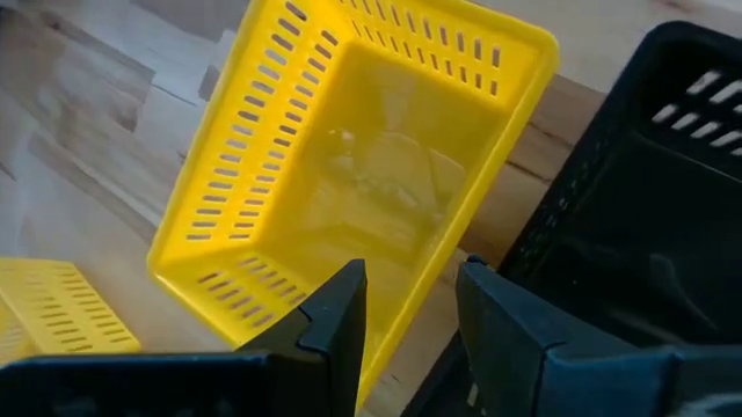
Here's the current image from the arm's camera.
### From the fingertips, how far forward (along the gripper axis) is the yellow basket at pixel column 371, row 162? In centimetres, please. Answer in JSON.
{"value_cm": 9.0}

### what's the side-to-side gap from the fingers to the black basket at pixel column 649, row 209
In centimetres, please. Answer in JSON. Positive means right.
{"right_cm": 9.7}

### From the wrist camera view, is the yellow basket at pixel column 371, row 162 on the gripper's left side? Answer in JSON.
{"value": true}

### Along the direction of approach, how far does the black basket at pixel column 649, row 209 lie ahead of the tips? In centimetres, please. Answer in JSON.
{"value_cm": 4.4}

